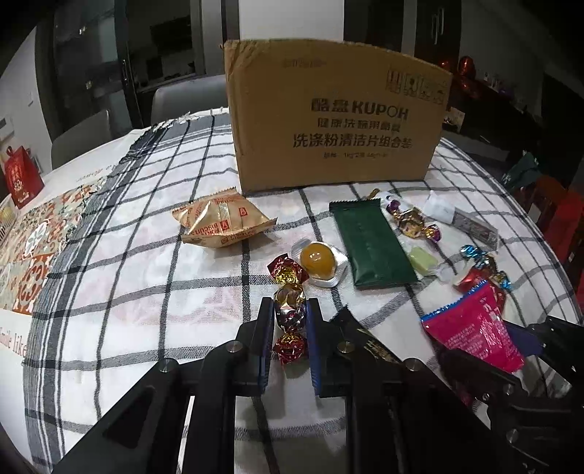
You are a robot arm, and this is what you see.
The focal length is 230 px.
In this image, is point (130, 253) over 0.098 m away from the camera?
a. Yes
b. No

a.

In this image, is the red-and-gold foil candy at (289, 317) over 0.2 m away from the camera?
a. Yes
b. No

b.

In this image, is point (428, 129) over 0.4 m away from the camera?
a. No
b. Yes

a.

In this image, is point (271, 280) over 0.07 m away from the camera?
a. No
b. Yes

b.

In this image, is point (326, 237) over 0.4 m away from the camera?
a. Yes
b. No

b.

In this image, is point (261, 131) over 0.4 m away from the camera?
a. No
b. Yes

a.

